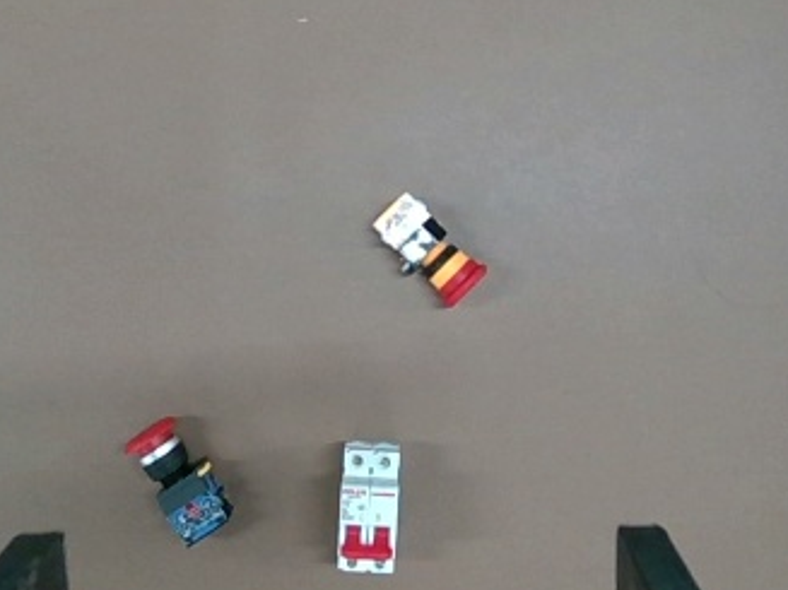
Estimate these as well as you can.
Input: What distance lies between the white breaker @ 367,492 and the tips of the gripper (inches)? Just the number.
Output: 16.6
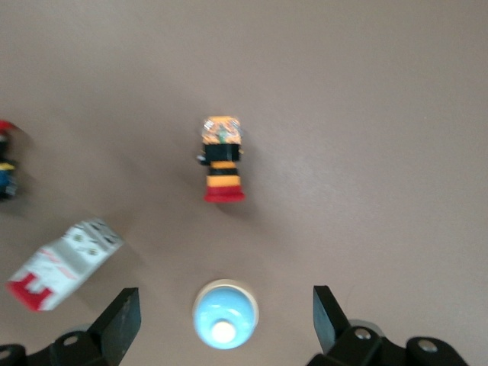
Input: What distance lies between the white breaker and the tips of the gripper (inches)? Just the number.
Output: 6.1
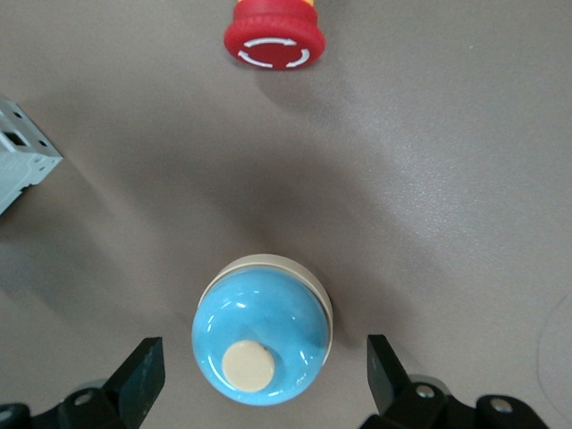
Input: What distance lies between the white breaker and the tips of the gripper (inches)? Just the number.
Output: 5.3
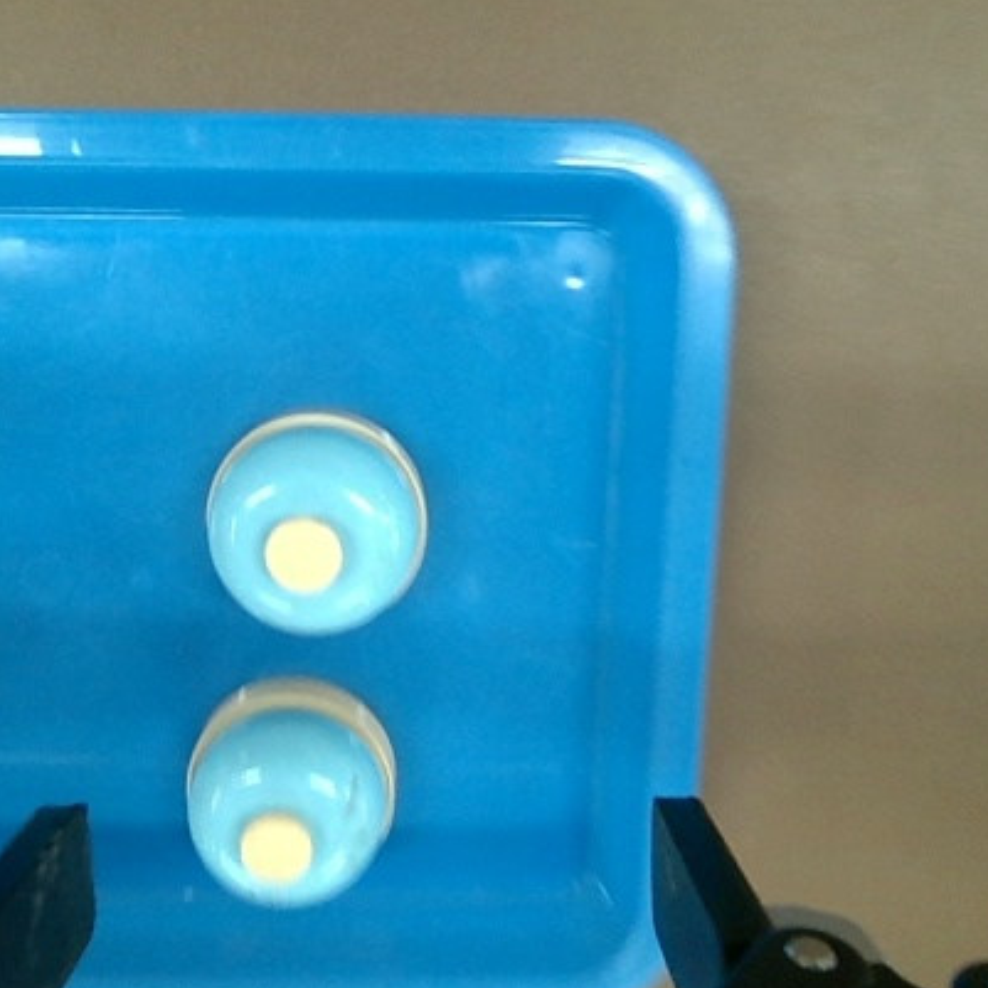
Input: What distance lies between the tray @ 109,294 and the tips of the gripper (inches)? Just the number.
Output: 7.0
